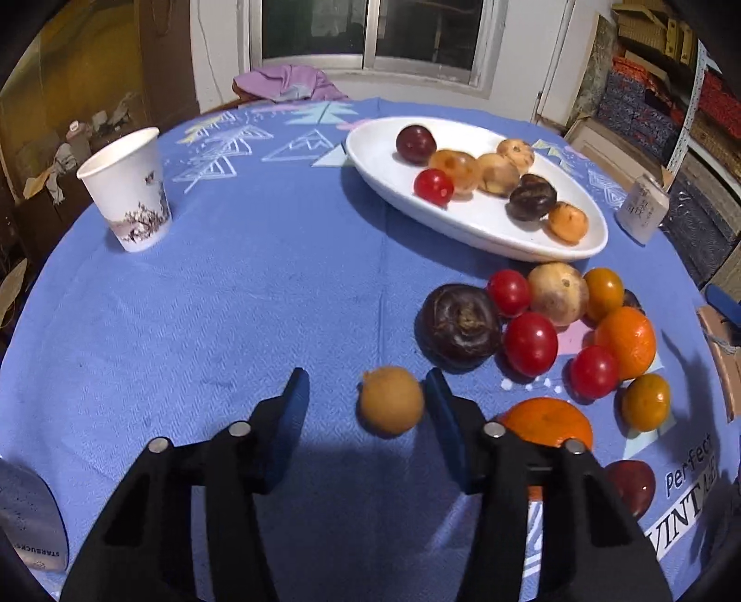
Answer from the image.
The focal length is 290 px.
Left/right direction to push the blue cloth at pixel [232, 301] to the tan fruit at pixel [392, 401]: right.
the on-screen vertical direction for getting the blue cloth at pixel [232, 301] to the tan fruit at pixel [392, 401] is down
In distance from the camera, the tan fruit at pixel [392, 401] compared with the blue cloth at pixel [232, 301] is closer.
